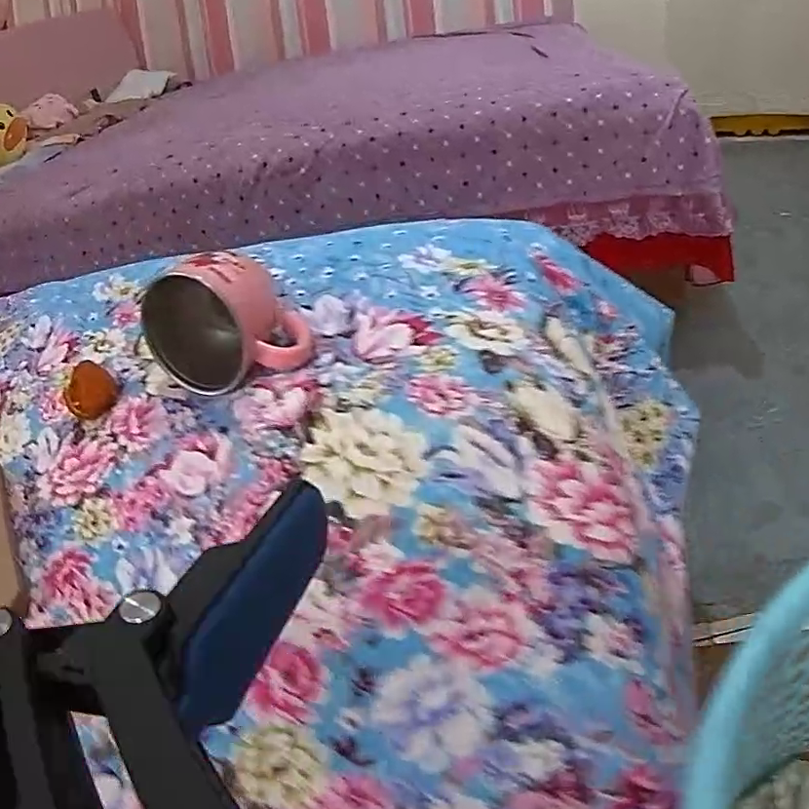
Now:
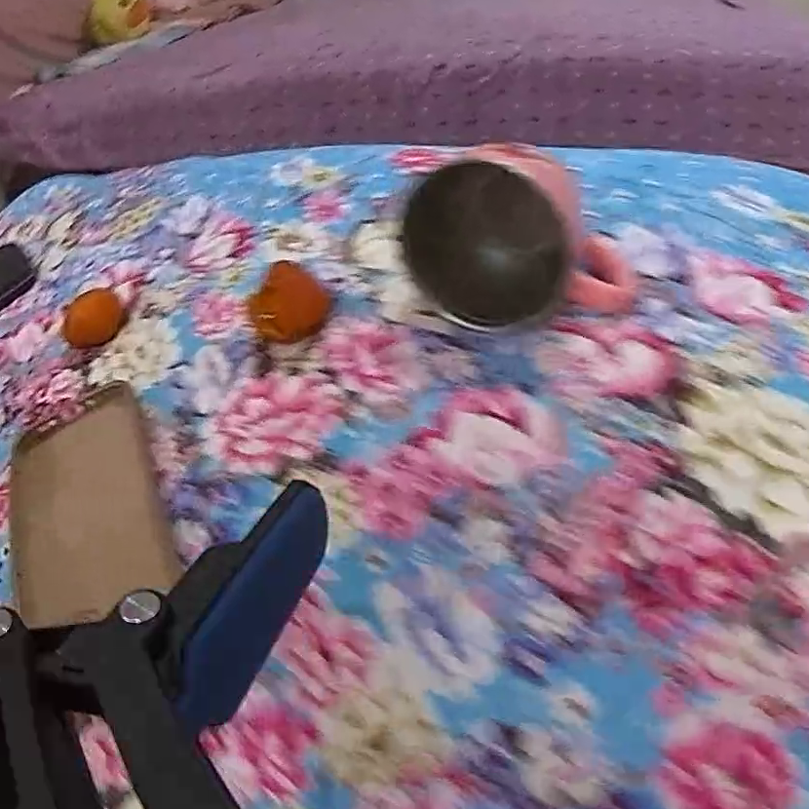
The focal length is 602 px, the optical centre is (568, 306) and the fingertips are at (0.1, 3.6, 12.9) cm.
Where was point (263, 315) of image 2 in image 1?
[74, 402]
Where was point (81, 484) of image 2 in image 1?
out of view
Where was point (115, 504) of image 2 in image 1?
out of view
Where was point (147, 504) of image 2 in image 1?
[6, 535]
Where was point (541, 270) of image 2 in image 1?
[231, 347]
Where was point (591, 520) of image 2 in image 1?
[239, 512]
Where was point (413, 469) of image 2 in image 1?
[147, 489]
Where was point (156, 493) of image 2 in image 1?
[11, 527]
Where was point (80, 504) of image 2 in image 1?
out of view
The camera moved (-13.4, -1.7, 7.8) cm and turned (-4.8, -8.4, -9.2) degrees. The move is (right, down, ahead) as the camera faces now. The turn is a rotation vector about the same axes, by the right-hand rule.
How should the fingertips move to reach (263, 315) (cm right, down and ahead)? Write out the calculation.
Match in image 1: (74, 402)
Lens distortion: too large to triangulate
Estimated depth ≈ 24.7 cm
Right of the camera ≈ -13.8 cm
Down from the camera ≈ 0.4 cm
Offset = (right, down, depth) - fingertips = (-13.8, 0.4, 24.7) - (0.1, 3.6, 12.9) = (-13.9, -3.2, 11.8) cm
Is that point where the fingertips would close? no
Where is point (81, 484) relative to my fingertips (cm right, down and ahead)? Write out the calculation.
Match in image 1: out of view, so can't triangulate
Estimated depth ≈ 17.8 cm
Right of the camera ≈ -20.0 cm
Down from the camera ≈ 7.3 cm
Offset = (right, down, depth) - fingertips = (-20.0, 7.3, 17.8) - (0.1, 3.6, 12.9) = (-20.1, 3.7, 4.9) cm
Is that point where the fingertips would close? no
